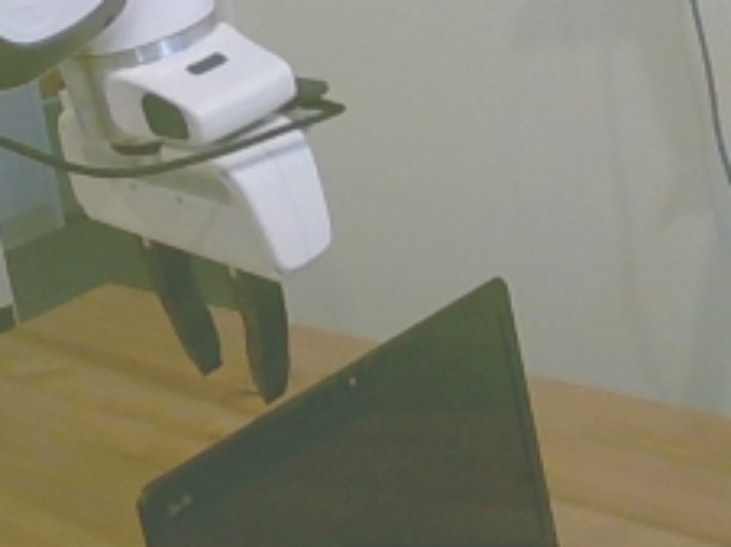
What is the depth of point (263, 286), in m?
0.679
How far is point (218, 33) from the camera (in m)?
0.657
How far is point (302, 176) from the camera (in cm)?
62.8
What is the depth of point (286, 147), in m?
0.624
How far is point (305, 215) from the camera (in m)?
0.629
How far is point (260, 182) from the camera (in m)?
0.613
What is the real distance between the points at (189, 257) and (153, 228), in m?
0.047
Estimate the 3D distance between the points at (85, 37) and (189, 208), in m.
0.127
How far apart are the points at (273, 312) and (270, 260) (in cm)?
7.0
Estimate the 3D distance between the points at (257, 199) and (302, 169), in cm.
3.0
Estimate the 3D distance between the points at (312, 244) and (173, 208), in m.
0.092
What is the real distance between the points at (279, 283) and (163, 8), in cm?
16.4
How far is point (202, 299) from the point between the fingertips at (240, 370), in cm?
4.9
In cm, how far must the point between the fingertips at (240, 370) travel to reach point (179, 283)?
6.3
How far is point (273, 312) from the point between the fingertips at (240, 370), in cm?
7.2
